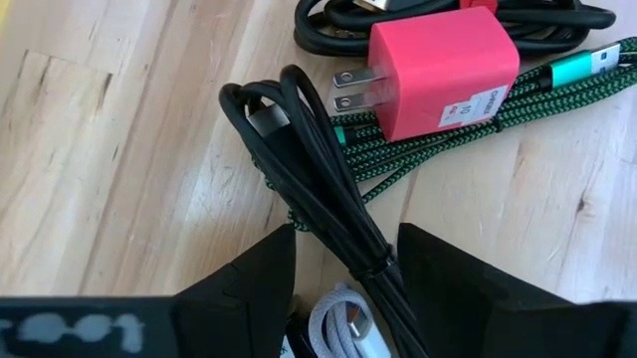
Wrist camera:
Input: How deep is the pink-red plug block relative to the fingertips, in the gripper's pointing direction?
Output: 0.6 cm
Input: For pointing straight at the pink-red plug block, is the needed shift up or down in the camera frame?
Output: Up
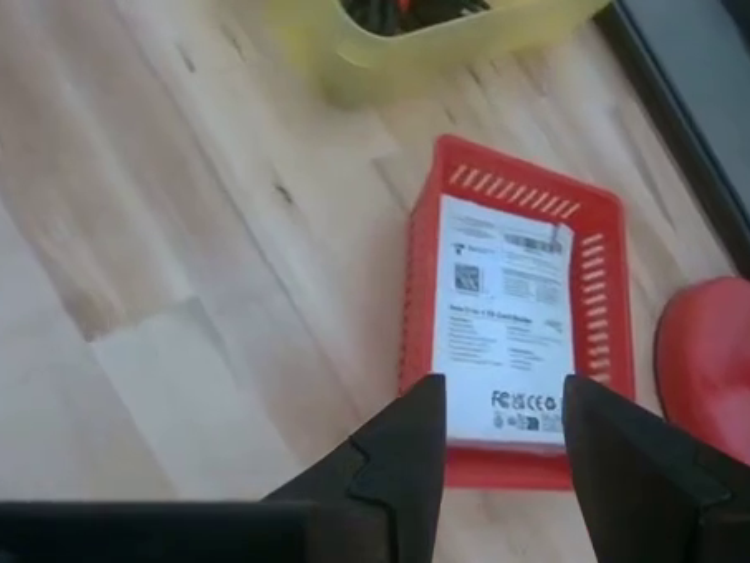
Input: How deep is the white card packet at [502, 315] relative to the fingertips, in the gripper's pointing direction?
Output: 14.4 cm
